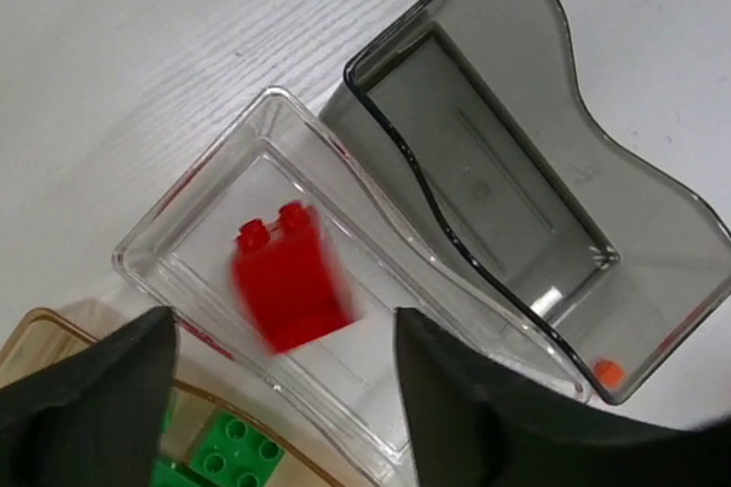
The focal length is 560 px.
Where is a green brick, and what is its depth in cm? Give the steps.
Pixel: (237, 457)
Edge pixels: (204, 438), (269, 476)
Span in the image = √((269 - 204)² + (476 - 438)²) = 75 px
True span ≈ 3.1 cm
Distance from the camera = focal length · true span / span in the image = 560 · 3.1 / 75 = 23.1 cm
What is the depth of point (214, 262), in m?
0.244
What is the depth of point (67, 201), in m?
0.234
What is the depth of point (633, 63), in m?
0.271
